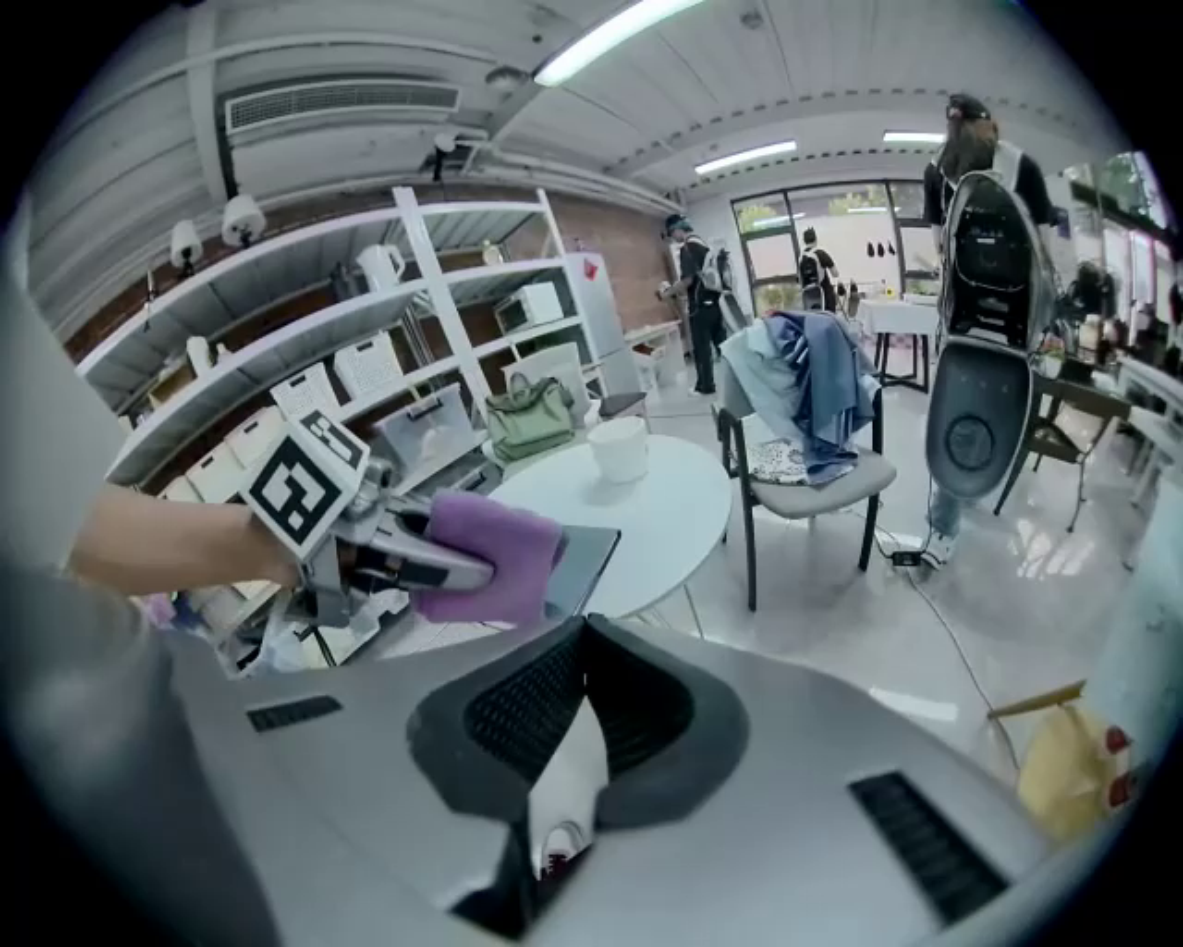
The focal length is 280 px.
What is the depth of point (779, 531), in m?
1.04
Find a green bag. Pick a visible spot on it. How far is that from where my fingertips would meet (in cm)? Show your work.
Where the fingertips would meet: pixel (573, 610), depth: about 10.7 cm
Green bag: pixel (529, 417), depth: about 142.1 cm
Ahead = object depth - fingertip depth = 142.1 - 10.7 = 131.4 cm
Right of the fingertips: about -31.0 cm
Down from the fingertips: about -38.0 cm
Total distance = sqrt(ahead^2 + right^2 + down^2) = sqrt(131.4^2 + (-31.0)^2 + (-38.0)^2) = 140.3 cm
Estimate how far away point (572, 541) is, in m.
0.37
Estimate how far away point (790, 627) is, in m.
0.71
